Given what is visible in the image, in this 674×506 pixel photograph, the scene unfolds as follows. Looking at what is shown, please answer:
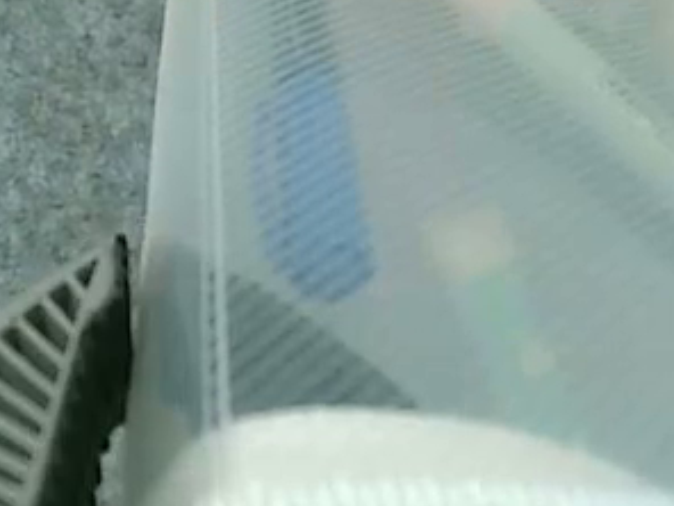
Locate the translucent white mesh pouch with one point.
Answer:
[474,110]

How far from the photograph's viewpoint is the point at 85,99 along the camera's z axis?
0.227 meters

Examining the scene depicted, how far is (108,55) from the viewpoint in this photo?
22.8 centimetres

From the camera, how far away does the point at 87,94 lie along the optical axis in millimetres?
227

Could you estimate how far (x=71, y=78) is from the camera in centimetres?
22.6
